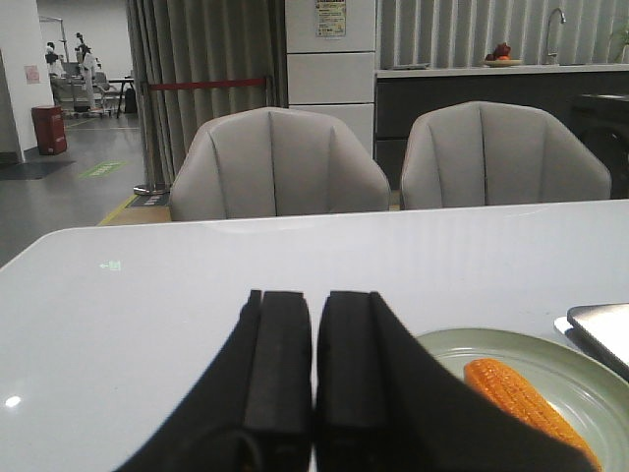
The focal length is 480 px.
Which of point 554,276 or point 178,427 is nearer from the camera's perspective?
point 178,427

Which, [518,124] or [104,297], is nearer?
[104,297]

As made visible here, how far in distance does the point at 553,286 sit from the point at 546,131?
0.699 metres

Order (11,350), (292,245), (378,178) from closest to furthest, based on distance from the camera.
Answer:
(11,350) < (292,245) < (378,178)

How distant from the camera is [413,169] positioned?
1.124 metres

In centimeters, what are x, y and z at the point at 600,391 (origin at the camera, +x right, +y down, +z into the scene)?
(22.4, 14.0, 38.2)

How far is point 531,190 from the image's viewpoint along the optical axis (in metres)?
1.185

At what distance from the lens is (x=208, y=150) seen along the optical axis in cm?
109.5

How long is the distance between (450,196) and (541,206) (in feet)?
0.958

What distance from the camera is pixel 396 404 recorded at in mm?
75

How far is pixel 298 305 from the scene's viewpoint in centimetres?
10.6

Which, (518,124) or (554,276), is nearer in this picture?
(554,276)

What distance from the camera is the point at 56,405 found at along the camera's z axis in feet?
1.342

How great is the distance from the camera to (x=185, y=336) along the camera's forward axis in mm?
507

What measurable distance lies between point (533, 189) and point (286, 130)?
0.618 metres

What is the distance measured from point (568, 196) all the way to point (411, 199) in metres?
0.374

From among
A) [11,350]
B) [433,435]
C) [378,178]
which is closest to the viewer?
[433,435]

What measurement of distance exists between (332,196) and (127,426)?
2.646 ft

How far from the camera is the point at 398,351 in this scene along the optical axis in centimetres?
8.7

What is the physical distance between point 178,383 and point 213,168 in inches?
28.07

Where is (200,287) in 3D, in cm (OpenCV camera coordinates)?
(-14.8, 9.4, 61.8)

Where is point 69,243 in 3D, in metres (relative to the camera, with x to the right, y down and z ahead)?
(-0.387, 0.046, 0.764)

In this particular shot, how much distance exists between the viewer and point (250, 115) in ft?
3.828
